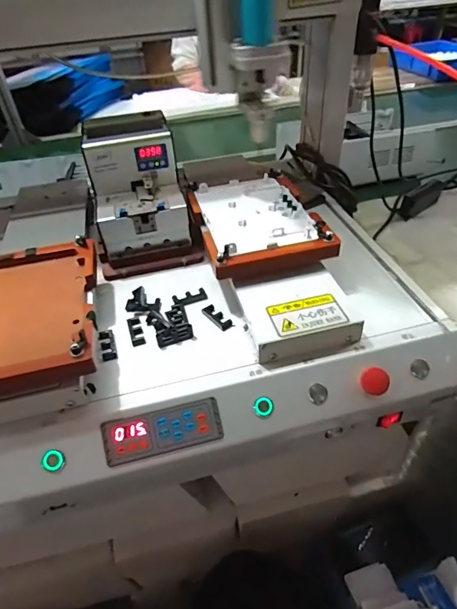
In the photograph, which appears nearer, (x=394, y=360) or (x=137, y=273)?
(x=394, y=360)

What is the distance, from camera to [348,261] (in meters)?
0.538

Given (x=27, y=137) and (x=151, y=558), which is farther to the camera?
(x=27, y=137)

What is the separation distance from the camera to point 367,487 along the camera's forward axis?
769mm

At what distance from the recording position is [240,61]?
45.6cm

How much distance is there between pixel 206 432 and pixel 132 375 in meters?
0.101

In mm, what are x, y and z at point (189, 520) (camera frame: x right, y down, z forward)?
(-62, 346, 663)

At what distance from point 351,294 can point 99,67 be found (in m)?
1.675

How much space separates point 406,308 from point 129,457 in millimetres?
351

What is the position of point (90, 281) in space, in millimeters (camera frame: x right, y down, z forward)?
(-165, -27, 496)

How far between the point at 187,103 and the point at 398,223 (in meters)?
1.192

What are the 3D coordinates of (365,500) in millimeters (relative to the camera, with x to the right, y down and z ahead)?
(253, 364, 766)

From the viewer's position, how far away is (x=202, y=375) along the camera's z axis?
0.445 m

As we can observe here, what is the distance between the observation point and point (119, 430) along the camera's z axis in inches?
16.09

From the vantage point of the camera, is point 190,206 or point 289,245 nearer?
point 289,245

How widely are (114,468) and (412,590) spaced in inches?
20.13

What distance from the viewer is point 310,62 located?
67.8 centimetres

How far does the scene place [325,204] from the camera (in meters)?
0.699

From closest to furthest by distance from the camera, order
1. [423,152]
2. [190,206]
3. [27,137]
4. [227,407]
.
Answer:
[227,407] → [190,206] → [423,152] → [27,137]

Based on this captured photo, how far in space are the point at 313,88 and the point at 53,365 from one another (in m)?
0.610

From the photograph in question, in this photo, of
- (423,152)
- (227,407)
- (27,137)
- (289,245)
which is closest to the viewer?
(227,407)

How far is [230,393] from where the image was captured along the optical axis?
0.429 metres

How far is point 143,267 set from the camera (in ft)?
1.953
